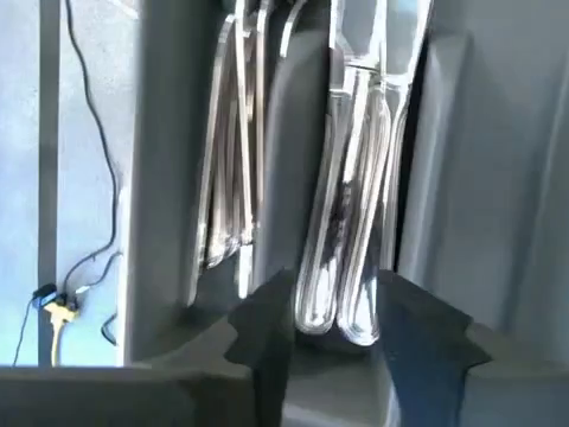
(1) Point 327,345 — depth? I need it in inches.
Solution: roughly 7.1 in
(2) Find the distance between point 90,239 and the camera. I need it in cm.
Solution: roughly 117.3 cm
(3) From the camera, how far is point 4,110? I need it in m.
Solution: roughly 1.230 m
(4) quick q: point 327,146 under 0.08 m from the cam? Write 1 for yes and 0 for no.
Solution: 0
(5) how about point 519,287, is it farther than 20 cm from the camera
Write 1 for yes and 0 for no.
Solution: 0
